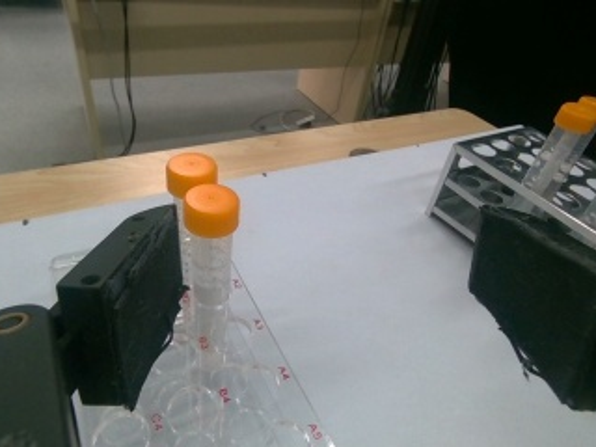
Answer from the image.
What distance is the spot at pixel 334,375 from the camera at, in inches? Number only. 9.3
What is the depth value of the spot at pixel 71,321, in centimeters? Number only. 6.4
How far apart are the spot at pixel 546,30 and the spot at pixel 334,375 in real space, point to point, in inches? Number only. 47.5
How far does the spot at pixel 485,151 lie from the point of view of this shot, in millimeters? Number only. 323
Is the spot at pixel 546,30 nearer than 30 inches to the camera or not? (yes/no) No
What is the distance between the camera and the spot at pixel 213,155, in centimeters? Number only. 43.8
